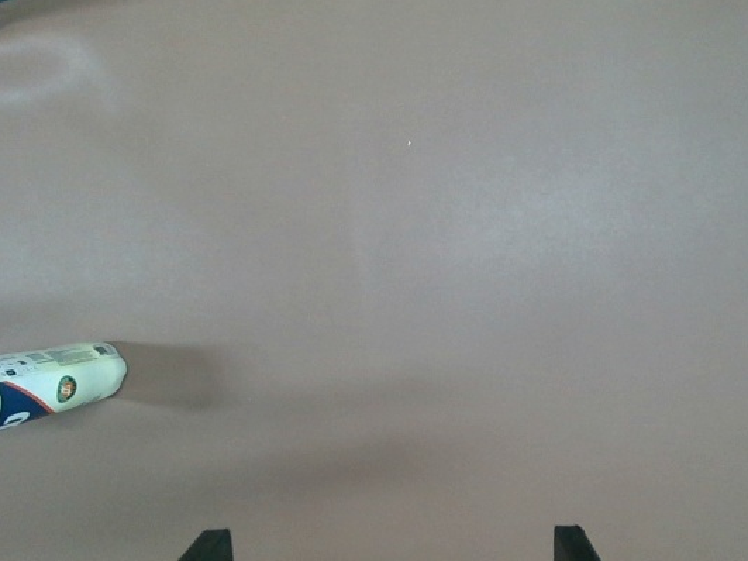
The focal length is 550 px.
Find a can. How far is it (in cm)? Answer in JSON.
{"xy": [47, 384], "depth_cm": 55.1}
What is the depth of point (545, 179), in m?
0.644
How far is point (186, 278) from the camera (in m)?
0.677
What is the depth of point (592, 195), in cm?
64.2
